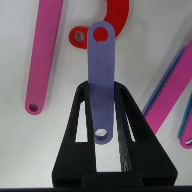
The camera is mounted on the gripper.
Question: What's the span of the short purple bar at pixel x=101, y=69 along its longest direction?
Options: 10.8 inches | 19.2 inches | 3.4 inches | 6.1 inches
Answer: 3.4 inches

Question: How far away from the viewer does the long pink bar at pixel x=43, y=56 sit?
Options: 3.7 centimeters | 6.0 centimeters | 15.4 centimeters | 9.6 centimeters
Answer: 15.4 centimeters

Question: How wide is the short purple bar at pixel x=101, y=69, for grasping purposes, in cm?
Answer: 1.8 centimeters

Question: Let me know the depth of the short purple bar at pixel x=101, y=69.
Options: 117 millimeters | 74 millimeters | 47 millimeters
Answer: 117 millimeters

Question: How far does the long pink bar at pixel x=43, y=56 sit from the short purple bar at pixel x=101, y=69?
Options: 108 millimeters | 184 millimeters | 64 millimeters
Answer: 64 millimeters

